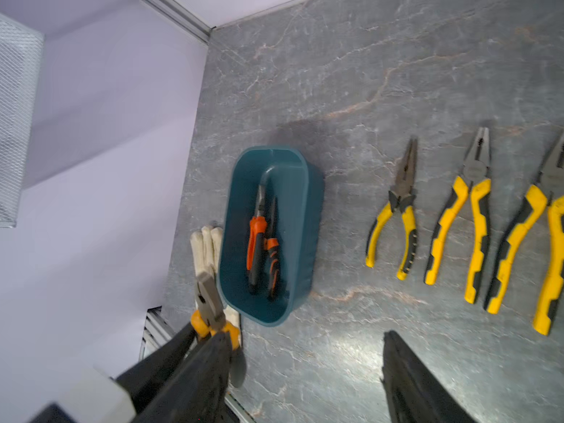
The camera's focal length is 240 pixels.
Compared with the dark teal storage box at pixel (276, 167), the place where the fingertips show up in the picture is lower.
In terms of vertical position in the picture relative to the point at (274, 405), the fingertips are further up.
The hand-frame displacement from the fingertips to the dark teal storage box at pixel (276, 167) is 51 mm left, 46 mm down and 362 mm forward.
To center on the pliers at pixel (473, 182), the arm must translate right.
